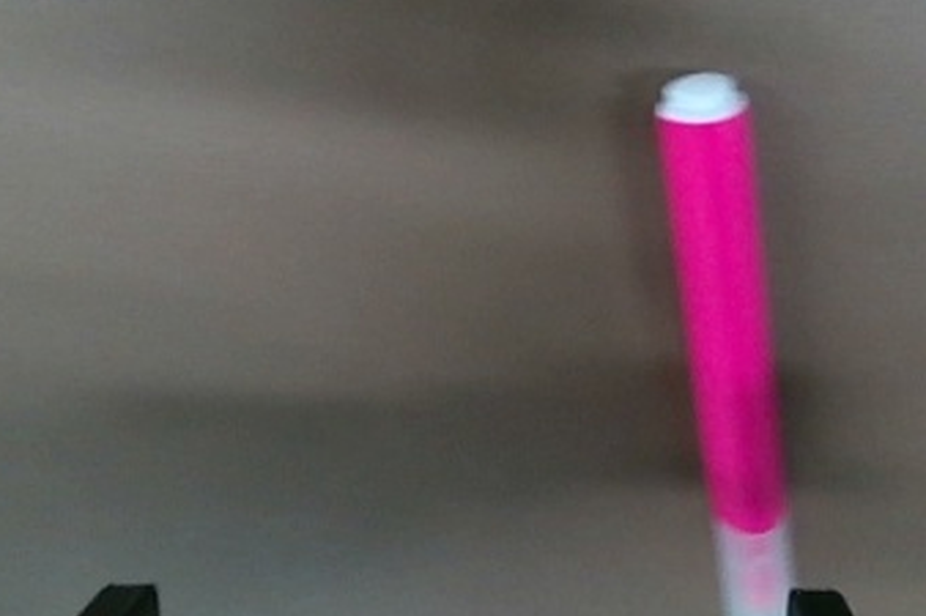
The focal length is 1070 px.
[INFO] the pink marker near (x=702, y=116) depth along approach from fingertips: 32 millimetres
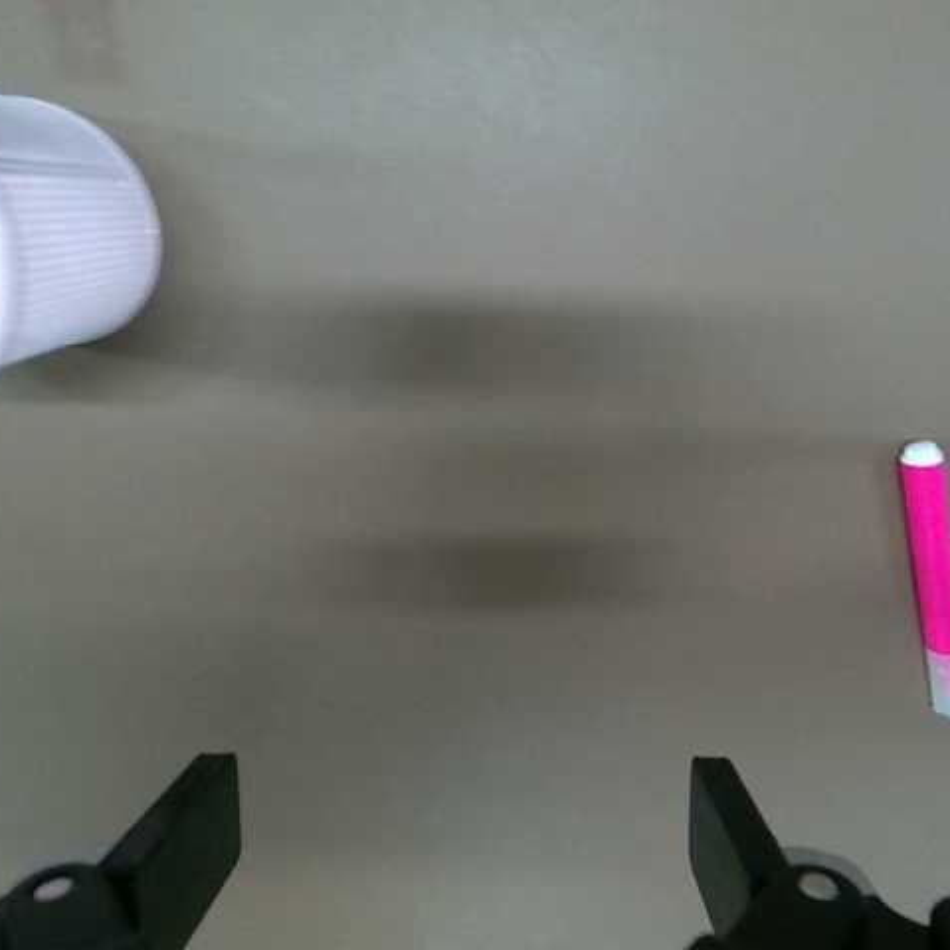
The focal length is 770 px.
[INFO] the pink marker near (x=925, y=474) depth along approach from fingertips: 140 millimetres
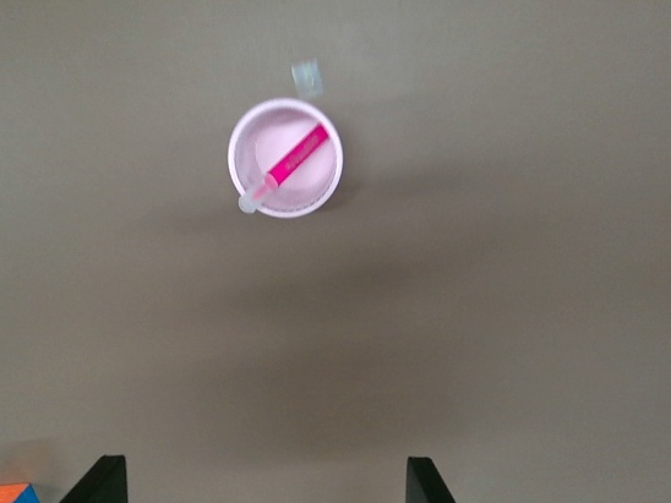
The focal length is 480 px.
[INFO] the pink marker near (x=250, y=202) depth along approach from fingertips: 212 millimetres
